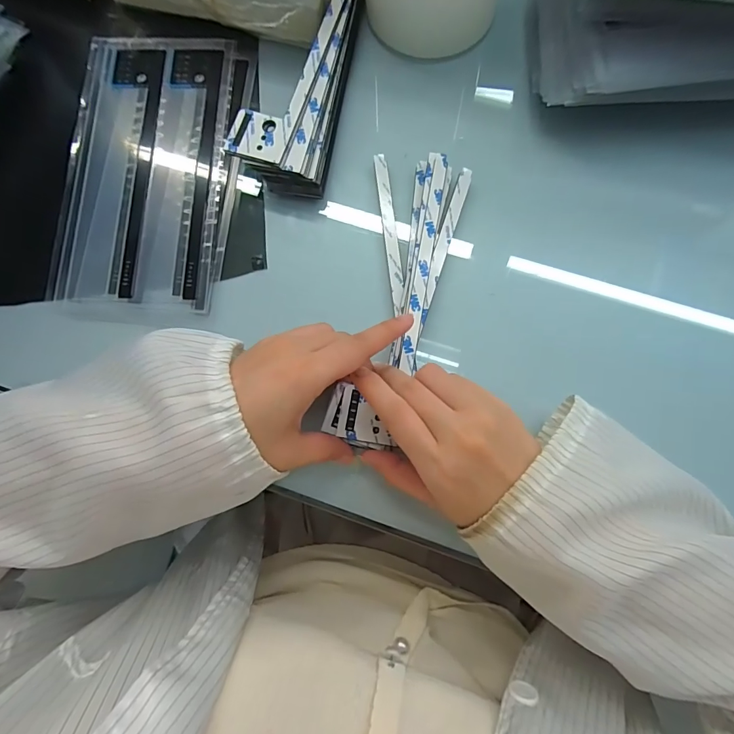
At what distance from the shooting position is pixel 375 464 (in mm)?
279

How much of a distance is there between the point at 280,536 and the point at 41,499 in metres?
0.23

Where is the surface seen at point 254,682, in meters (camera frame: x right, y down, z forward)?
(-0.060, 0.167, 0.228)

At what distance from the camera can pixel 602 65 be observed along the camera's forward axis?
26.1 centimetres

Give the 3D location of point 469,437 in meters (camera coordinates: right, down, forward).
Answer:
(0.057, 0.038, 0.224)

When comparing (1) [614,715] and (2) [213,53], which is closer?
(1) [614,715]

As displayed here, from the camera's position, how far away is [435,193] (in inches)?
12.03

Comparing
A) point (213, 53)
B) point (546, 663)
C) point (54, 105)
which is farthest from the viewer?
point (54, 105)

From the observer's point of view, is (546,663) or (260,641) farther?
(546,663)

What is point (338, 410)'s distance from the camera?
0.28 m

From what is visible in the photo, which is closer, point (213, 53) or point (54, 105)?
point (213, 53)

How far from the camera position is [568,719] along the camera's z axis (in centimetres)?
24.4

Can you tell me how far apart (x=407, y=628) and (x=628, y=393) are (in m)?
0.38

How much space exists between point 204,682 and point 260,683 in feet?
0.10

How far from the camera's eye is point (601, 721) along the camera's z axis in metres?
0.25

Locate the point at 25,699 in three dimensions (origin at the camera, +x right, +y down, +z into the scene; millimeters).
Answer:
(-164, 159, 209)

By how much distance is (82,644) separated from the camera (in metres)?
0.24

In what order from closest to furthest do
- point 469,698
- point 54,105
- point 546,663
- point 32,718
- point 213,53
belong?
point 32,718 < point 469,698 < point 546,663 < point 213,53 < point 54,105

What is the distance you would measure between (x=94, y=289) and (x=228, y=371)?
0.17 m

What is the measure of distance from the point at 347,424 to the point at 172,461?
0.365 ft

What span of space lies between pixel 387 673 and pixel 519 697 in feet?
0.27

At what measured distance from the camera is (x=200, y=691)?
20.8 centimetres

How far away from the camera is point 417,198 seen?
310 mm
